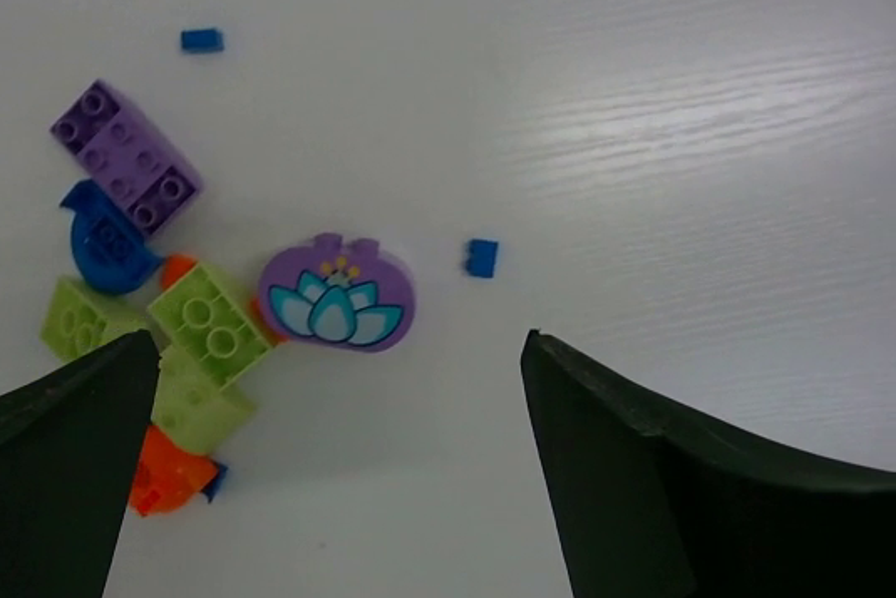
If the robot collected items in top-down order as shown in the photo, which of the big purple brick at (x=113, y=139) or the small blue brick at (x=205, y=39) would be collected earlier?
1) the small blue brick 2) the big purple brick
1
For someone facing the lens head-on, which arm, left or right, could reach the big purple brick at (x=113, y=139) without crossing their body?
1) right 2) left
1
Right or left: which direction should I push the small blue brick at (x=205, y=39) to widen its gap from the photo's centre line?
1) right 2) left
2
